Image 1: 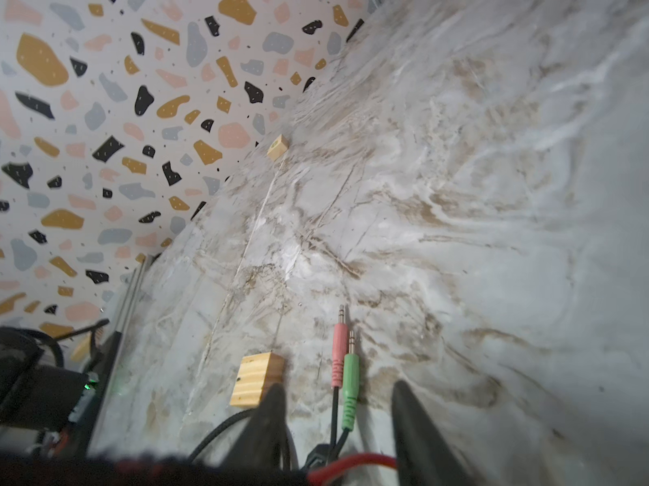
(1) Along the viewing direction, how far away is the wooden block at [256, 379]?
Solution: 18.0 cm
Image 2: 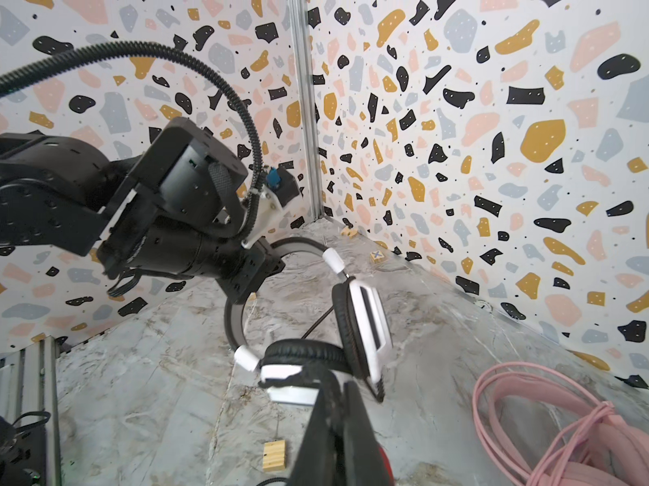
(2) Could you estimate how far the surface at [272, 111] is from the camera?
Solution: 74.7 cm
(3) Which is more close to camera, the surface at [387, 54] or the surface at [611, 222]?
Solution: the surface at [611, 222]
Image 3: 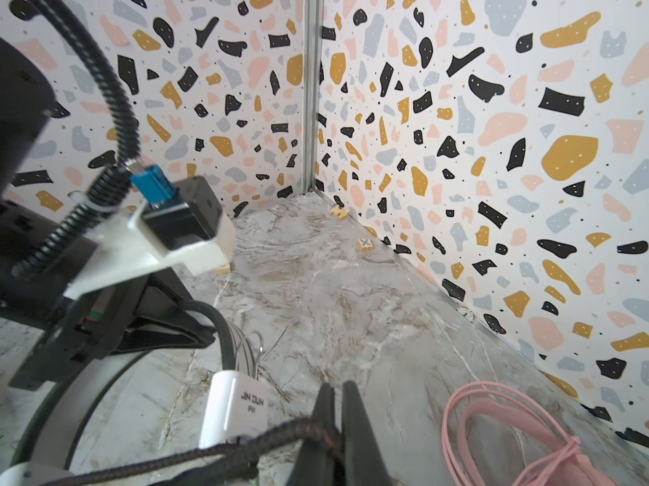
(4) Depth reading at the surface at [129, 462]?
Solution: 36.9 cm
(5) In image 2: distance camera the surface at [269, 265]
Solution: 31.4 cm
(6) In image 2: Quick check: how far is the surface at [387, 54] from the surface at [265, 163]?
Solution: 40.9 cm
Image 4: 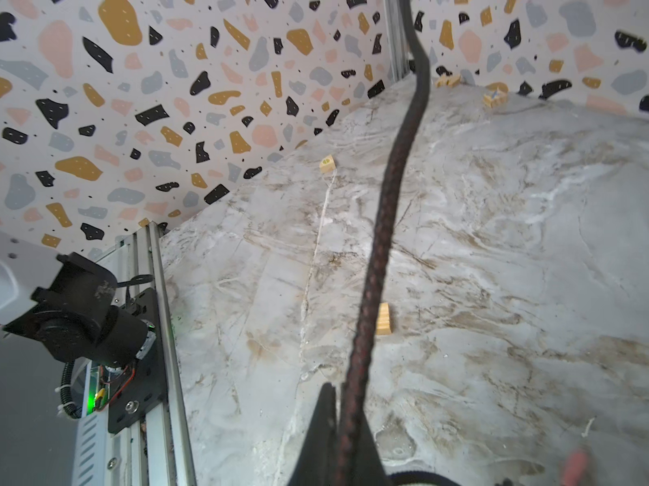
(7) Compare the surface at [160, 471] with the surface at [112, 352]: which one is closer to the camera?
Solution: the surface at [160, 471]
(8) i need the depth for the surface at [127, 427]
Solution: 33.5 cm
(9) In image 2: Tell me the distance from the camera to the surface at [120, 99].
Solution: 55.5 cm
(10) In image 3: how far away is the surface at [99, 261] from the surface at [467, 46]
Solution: 53.8 cm
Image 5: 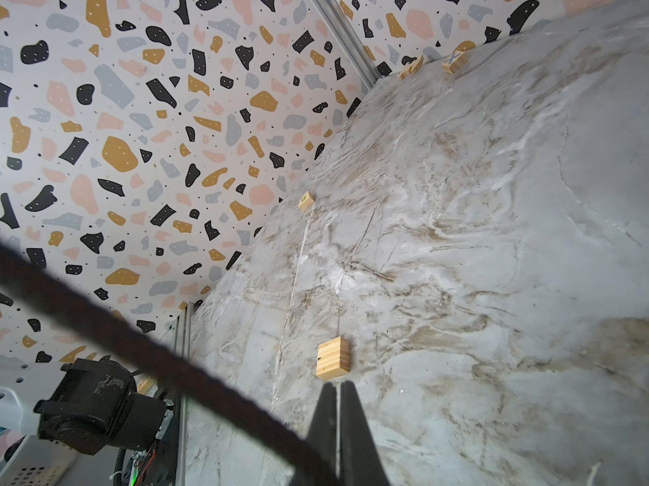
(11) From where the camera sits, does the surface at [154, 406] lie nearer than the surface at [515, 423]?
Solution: nope
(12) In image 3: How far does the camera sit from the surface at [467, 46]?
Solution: 42.4 cm
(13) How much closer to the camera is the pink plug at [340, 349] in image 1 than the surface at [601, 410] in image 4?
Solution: 4.9 cm
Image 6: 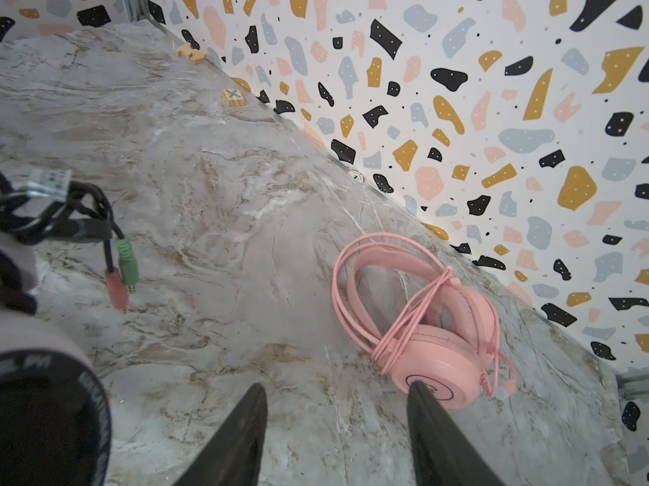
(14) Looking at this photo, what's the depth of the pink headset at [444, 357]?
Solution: 27.2 cm
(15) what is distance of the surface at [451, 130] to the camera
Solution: 41.7 cm
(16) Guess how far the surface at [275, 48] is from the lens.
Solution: 49.9 cm
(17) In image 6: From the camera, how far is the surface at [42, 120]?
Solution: 39.1 cm
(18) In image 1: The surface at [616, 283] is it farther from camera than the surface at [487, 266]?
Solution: nope
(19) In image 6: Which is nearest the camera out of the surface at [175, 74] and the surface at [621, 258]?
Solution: the surface at [621, 258]
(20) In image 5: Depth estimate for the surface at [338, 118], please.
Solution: 73.1 cm
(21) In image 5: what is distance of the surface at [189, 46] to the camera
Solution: 58.1 cm
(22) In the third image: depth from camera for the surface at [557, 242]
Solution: 41.8 cm
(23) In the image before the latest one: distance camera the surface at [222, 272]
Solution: 73.0 cm
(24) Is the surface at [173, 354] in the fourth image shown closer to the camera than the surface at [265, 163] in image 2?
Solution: yep
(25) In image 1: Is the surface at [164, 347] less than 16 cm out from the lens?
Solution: nope
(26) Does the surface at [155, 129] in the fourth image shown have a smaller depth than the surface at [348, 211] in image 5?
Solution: nope
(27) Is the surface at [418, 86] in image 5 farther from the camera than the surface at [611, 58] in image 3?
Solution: yep
